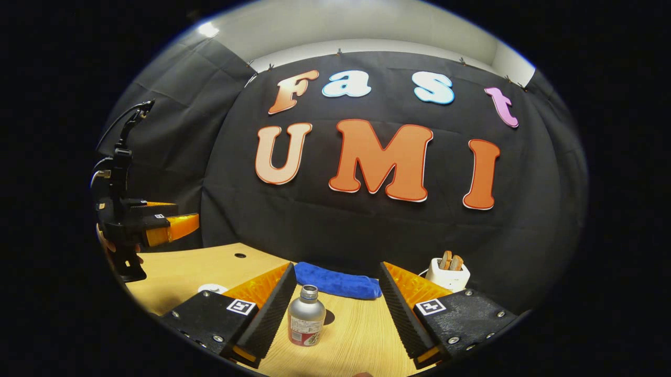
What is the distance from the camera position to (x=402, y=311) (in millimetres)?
69

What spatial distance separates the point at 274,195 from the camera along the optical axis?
0.671 meters

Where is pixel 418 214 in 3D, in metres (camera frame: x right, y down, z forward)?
(0.264, 0.081, 0.500)

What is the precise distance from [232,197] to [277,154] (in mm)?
340

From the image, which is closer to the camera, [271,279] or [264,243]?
[271,279]

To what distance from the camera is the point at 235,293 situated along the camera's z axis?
7.7cm

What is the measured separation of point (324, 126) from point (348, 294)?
0.687 meters

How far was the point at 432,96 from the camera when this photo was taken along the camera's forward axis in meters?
0.532

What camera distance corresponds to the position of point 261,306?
0.072 m

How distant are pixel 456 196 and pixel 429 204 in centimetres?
10.5

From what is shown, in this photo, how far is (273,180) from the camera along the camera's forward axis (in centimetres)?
66.6

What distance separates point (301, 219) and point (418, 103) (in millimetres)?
721

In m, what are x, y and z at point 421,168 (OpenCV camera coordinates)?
(0.277, -0.090, 0.501)

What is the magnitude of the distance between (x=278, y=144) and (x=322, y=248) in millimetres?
532

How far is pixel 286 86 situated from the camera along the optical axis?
76.3 centimetres

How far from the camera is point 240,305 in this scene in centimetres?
6.0

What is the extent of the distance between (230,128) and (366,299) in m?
1.151

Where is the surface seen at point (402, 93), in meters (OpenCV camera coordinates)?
(0.286, -0.494, 0.573)

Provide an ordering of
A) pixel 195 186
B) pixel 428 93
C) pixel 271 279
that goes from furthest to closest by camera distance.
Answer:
pixel 195 186, pixel 428 93, pixel 271 279

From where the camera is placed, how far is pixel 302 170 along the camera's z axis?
63.2 cm

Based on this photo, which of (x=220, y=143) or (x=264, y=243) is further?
(x=220, y=143)

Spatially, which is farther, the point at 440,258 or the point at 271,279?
the point at 440,258

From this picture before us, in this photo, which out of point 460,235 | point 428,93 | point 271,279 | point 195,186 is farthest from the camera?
point 195,186
